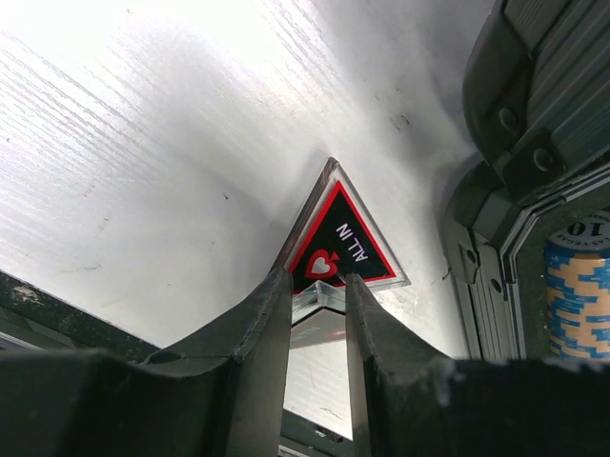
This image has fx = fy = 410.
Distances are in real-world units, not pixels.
[INFO] direct distance the spot at (210, 218)–the spot at (381, 234): 7.4cm
[INFO] est. distance the spot at (442, 183) to the spot at (538, 74): 9.4cm
[INFO] the spot at (265, 129) depth value: 15.3cm
[INFO] camera range to the spot at (49, 135): 13.7cm
[INFO] camera-to-spot at (442, 183) distance: 18.1cm
[INFO] d(the spot at (49, 135), the spot at (265, 129)): 7.0cm
[INFO] the spot at (538, 74) depth: 8.8cm
[INFO] depth to the spot at (210, 218): 16.1cm
